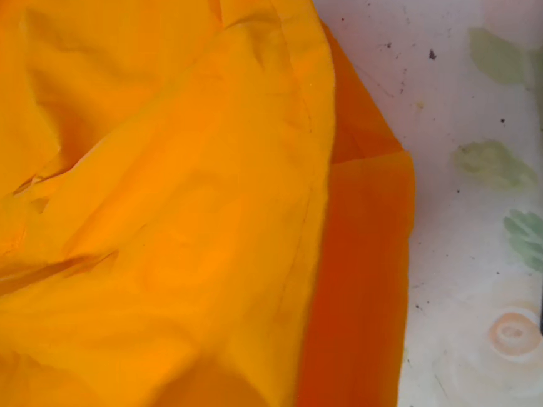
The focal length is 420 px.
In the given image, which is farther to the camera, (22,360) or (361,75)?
(22,360)

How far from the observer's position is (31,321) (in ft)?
1.133

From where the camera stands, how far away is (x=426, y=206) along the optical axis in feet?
0.766

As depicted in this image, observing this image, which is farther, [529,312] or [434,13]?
[434,13]

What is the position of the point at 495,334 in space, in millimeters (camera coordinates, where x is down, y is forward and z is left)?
(64, 214, -117)

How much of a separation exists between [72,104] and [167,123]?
0.353 ft

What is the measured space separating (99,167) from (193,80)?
3.79 inches

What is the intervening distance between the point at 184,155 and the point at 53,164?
0.406ft

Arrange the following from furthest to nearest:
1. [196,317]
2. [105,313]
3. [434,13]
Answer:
1. [105,313]
2. [196,317]
3. [434,13]

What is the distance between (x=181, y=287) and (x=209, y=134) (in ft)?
0.320

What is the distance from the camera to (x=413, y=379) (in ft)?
0.761

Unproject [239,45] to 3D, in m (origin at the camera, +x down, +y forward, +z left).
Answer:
(-0.085, 0.244, 0.018)

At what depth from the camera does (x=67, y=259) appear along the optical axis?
33.5 cm

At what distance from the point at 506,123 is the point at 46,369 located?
369 mm

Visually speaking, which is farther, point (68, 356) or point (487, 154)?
point (68, 356)

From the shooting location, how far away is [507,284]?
0.698ft

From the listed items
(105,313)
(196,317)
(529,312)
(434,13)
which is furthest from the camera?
(105,313)

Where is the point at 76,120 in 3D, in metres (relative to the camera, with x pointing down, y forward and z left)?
(-0.060, 0.337, 0.153)

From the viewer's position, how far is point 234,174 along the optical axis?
10.35 inches

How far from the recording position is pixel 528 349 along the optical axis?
20.7 cm

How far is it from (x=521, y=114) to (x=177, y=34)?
9.01 inches

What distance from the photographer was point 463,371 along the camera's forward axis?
0.723 feet

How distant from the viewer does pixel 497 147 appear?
21.8 centimetres
